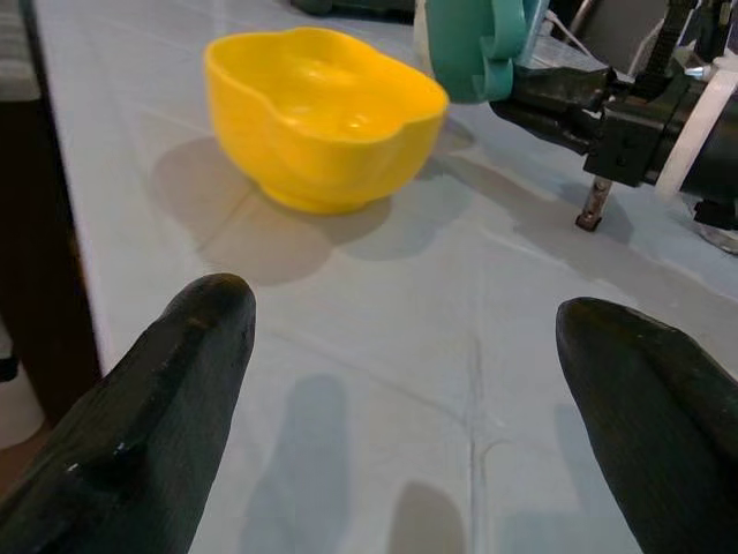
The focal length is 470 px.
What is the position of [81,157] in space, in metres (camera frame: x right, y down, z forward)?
(-0.138, -0.056, 0.217)

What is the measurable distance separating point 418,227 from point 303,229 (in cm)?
5.8

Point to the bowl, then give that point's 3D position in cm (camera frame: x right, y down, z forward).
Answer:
(324, 114), at (-2.9, -9.2, 26.5)

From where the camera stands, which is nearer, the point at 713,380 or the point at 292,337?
the point at 713,380

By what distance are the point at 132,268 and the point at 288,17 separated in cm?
41.6

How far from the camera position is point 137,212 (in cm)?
19.4

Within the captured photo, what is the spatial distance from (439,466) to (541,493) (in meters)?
0.03

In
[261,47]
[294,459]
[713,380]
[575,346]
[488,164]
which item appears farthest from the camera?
[488,164]

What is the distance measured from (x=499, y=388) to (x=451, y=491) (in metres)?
0.04

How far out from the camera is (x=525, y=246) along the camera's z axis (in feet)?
0.79

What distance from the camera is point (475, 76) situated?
0.876 feet

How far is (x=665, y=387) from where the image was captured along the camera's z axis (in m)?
0.07

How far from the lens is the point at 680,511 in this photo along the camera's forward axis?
0.210ft

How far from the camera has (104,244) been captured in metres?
0.18

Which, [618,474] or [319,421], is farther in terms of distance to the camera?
[319,421]

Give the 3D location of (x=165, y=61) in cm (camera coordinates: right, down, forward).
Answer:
(-14.7, -15.0, 32.3)

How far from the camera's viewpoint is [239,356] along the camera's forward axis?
0.09 metres

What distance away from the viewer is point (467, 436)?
0.15m
